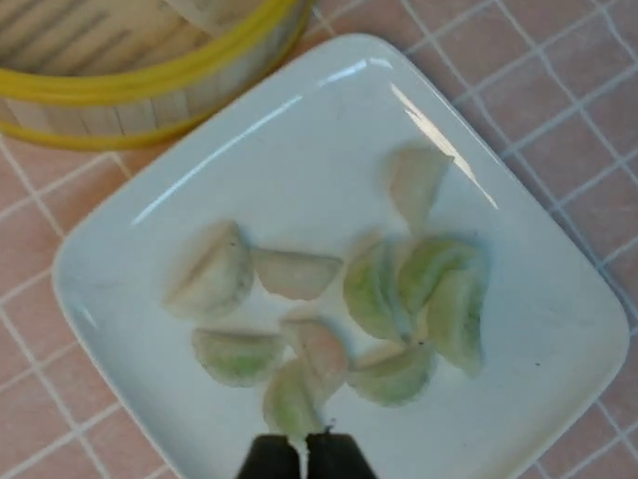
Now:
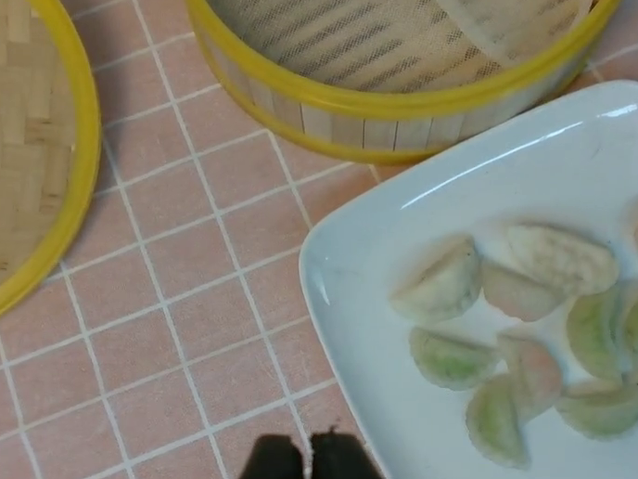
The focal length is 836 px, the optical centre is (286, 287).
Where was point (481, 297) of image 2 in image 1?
[257, 284]
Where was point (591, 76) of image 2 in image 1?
[328, 33]
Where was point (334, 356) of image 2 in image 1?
[113, 377]
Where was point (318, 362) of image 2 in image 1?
[99, 387]
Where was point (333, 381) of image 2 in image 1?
[118, 404]
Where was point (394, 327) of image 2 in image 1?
[173, 331]
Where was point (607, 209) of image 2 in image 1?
[364, 171]
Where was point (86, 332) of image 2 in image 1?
out of view
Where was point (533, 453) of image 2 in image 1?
hidden
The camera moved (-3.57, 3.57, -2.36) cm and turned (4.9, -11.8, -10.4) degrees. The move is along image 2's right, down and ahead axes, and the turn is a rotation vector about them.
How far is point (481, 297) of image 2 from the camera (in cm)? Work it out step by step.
In image 1: (257, 284)
Lens distortion: small
Corrected for the turn = (257, 284) rotated by (-4.9, 11.8, 10.4) degrees = (424, 367)
Shift in y = 367 - 297 = 70 px
Pixels from centre = 367 - 287 = 80 px
Depth = (focal length * move down - pixels from centre * move ahead) / shift = (836 * 3.57 - 80 * (-2.36)) / 70 = (2984.52 - (-188.8)) / 70 = 3173.32 / 70 = 45.3 cm
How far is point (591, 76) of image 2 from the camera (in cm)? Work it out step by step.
In image 1: (328, 33)
Lens distortion: small
Corrected for the turn = (328, 33) rotated by (-4.9, 11.8, 10.4) degrees = (541, 129)
Shift in y = 129 - 76 = 53 px
Pixels from centre = 129 - 287 = -158 px
Depth = (focal length * move down - pixels from centre * move ahead) / shift = (836 * 3.57 - (-158) * (-2.36)) / 53 = (2984.52 - 372.88) / 53 = 2611.64 / 53 = 49.3 cm
